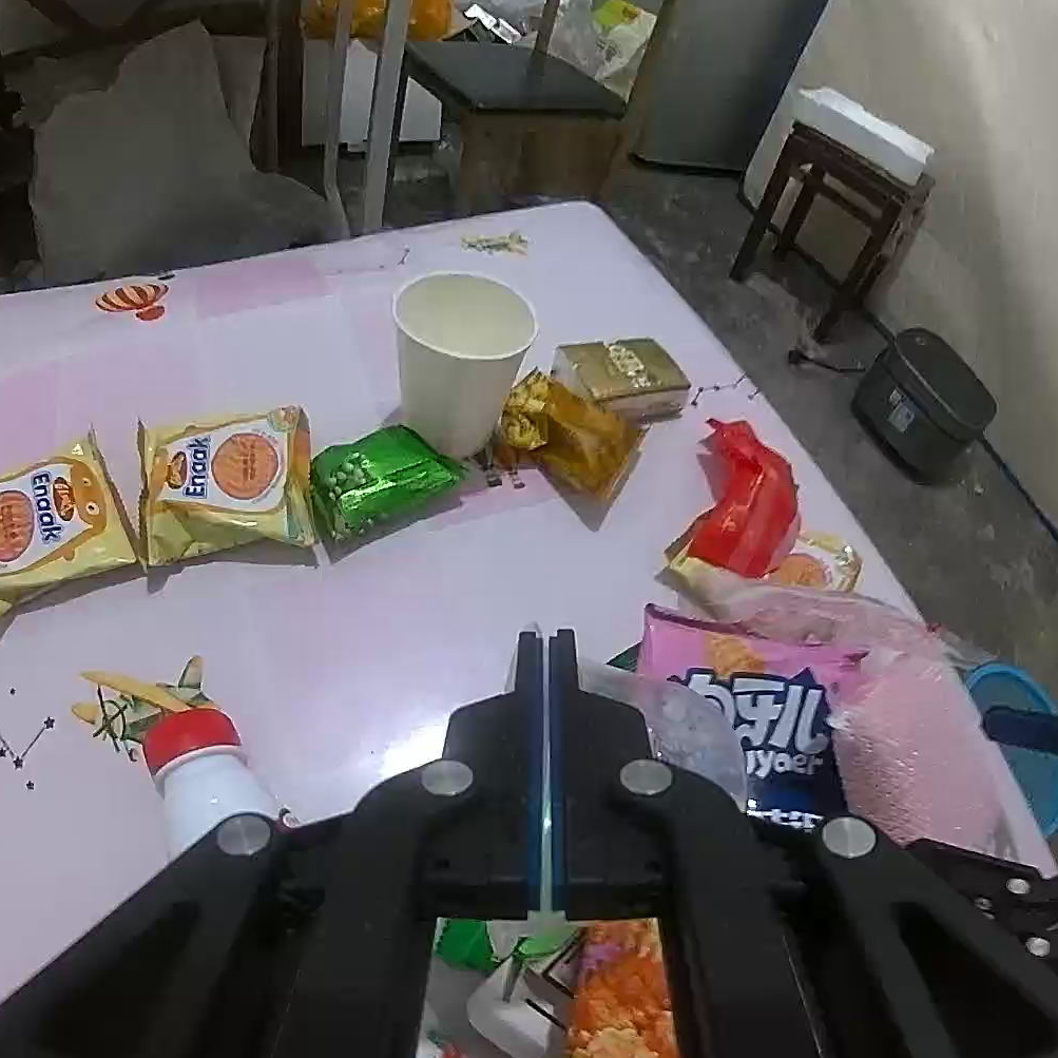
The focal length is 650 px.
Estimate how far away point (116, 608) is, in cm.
25.3
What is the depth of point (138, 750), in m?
0.218
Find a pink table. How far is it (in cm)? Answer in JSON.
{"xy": [356, 635], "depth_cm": 27.9}
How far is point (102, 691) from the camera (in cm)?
22.8
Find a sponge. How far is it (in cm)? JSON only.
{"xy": [915, 751], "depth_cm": 19.6}
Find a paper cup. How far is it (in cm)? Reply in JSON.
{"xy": [463, 361], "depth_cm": 28.8}
